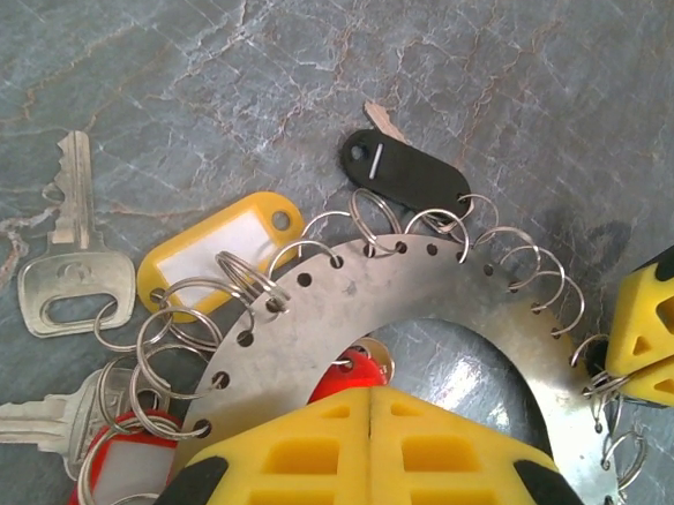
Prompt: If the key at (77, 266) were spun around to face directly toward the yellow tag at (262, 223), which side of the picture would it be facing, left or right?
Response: right

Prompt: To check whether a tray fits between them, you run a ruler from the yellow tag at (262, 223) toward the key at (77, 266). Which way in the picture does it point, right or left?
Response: left

